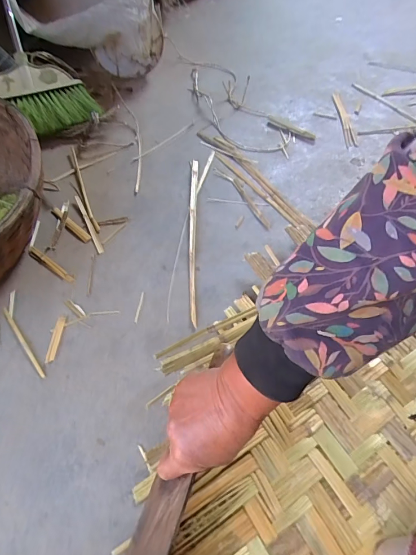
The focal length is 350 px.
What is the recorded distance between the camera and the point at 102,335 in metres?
0.532

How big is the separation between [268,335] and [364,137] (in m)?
0.738

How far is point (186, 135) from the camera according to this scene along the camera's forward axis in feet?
2.800

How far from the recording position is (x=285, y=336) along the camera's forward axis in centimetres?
26.2

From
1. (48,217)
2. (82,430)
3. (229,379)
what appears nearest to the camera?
(229,379)

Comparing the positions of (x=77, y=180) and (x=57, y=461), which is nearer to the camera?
(x=57, y=461)

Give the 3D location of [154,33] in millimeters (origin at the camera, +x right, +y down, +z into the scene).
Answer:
(-139, -635, 925)

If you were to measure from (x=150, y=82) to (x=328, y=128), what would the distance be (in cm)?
52.7

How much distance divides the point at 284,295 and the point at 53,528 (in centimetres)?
35.5

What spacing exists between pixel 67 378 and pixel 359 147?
2.506 feet

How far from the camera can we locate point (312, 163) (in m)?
0.774

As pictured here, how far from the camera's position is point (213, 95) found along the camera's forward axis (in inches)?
35.88

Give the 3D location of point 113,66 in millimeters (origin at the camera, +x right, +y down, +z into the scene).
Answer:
(-262, -582, 979)

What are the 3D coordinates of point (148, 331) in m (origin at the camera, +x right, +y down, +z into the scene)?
(-0.089, 0.081, 0.531)

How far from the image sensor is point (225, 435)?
306mm

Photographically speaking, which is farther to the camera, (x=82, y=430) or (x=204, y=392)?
(x=82, y=430)

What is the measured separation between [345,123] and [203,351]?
28.01 inches

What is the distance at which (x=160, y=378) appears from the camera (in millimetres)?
481

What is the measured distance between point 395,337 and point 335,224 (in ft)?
0.322

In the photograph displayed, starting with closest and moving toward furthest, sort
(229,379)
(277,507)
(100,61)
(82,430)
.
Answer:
1. (229,379)
2. (277,507)
3. (82,430)
4. (100,61)

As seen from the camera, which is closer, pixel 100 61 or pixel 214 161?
pixel 214 161

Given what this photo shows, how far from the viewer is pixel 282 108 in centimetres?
92.0

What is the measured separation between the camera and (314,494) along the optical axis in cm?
39.7
